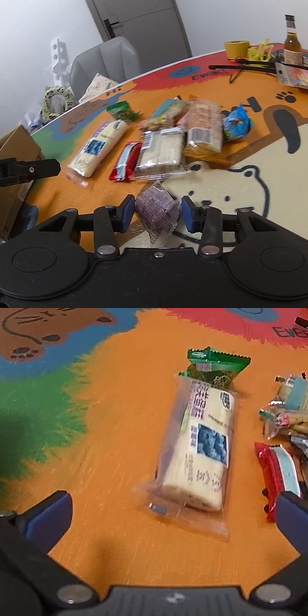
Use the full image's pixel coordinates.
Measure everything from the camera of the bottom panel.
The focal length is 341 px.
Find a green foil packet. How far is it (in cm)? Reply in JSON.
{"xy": [215, 364], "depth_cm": 28.8}
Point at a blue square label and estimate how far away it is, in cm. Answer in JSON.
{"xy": [199, 449], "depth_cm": 22.7}
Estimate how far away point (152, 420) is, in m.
0.279
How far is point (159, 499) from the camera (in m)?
0.202
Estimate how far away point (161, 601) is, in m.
0.058
